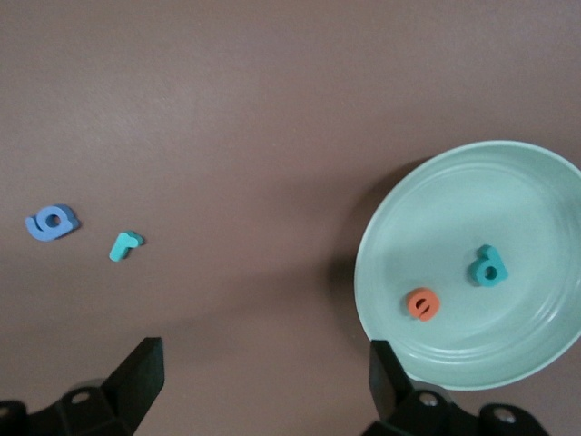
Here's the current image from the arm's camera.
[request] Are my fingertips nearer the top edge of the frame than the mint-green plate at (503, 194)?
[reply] No.
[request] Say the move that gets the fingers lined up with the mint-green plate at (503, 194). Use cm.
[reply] 17.6 cm to the right, 6.6 cm up.
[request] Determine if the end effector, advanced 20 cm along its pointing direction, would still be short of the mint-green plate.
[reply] No.
